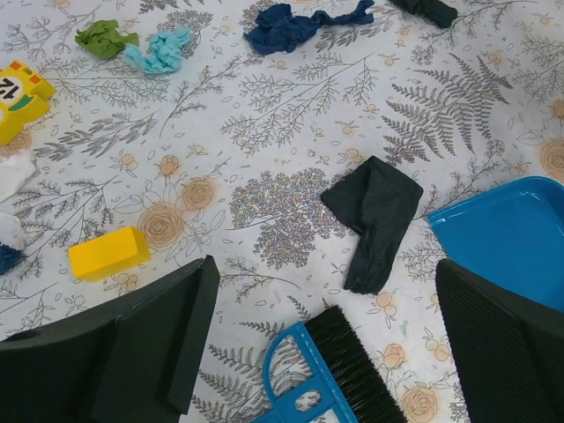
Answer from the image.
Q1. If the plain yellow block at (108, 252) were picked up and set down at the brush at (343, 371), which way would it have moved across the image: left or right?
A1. Right.

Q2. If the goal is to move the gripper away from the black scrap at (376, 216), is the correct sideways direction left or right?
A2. Left.

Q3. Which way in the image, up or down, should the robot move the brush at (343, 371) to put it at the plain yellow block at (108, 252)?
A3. Up.

